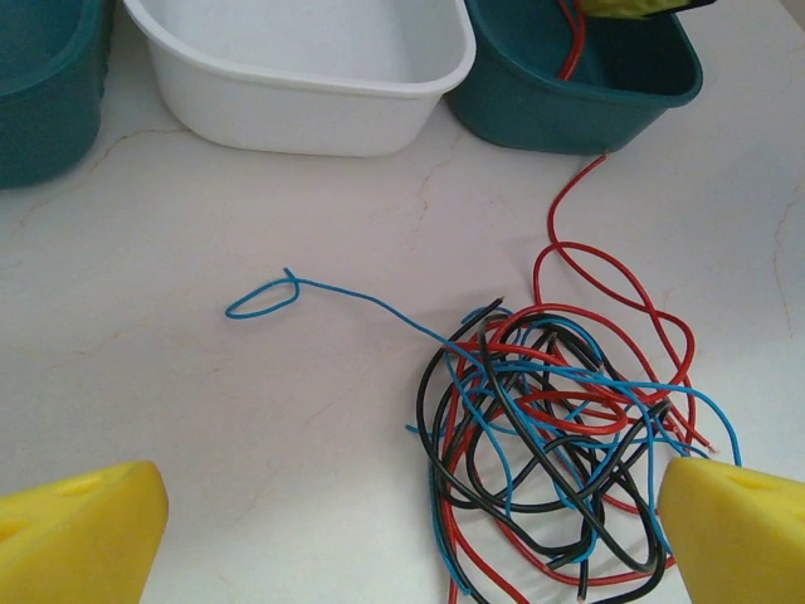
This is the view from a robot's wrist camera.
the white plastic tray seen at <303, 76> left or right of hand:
Left.
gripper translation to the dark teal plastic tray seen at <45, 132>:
Left: 14 cm / up: 5 cm / forward: 13 cm.
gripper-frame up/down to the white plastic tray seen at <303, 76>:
Up: 7 cm.
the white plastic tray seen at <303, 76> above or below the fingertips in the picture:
Above.
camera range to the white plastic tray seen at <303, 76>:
21 cm.
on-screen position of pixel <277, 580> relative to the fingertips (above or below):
Below.
